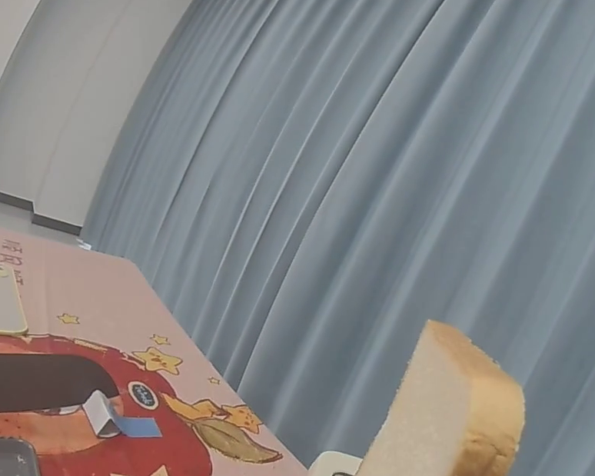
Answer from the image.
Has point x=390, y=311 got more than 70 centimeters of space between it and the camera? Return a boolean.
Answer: True
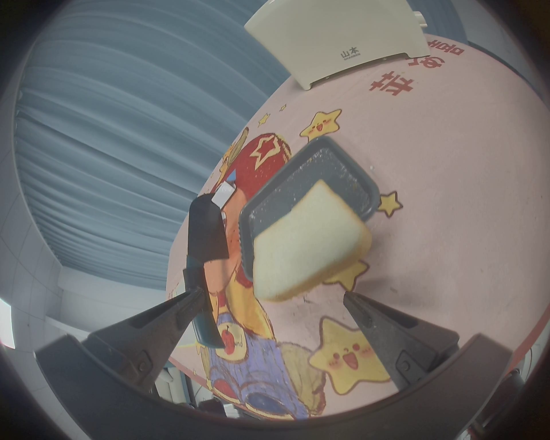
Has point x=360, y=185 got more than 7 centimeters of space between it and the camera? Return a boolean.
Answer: True
